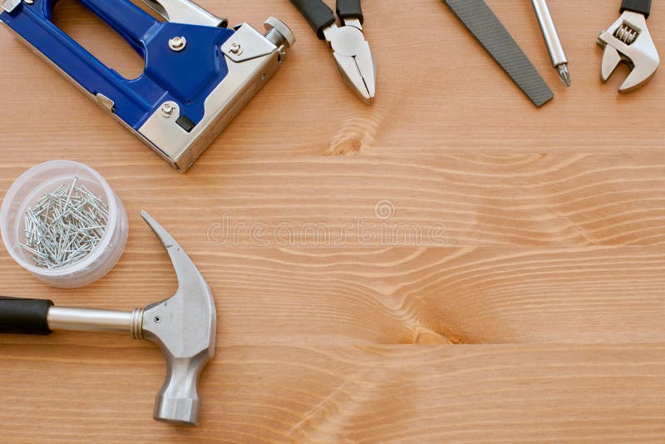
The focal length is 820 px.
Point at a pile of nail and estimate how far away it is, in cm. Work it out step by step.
Position in the image: (64, 225)
Endpoints: (32, 256), (96, 195)
Size in the image = sqrt((96 - 32)**2 + (256 - 195)**2) = 88 px
Actual size ~ 5.2 cm
Distance = focal length * actual size / size in the image = 820 * 5.2 / 88 = 48.5 cm
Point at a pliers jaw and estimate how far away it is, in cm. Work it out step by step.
Position in the image: (353, 58)
Endpoints: (342, 22), (371, 103)
Size in the image = sqrt((371 - 342)**2 + (103 - 22)**2) = 86 px
Actual size ~ 5.3 cm
Distance = focal length * actual size / size in the image = 820 * 5.3 / 86 = 50.5 cm
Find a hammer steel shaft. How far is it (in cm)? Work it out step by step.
Position in the image: (94, 320)
Endpoints: (46, 318), (141, 322)
Size in the image = sqrt((141 - 46)**2 + (322 - 318)**2) = 95 px
Actual size ~ 5.3 cm
Distance = focal length * actual size / size in the image = 820 * 5.3 / 95 = 45.7 cm
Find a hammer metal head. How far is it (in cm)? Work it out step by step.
Position in the image: (181, 334)
Endpoints: (163, 228), (183, 422)
Size in the image = sqrt((183 - 163)**2 + (422 - 228)**2) = 195 px
Actual size ~ 10.9 cm
Distance = focal length * actual size / size in the image = 820 * 10.9 / 195 = 45.8 cm
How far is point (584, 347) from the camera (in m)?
0.478
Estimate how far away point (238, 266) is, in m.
0.488
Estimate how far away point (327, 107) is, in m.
0.511
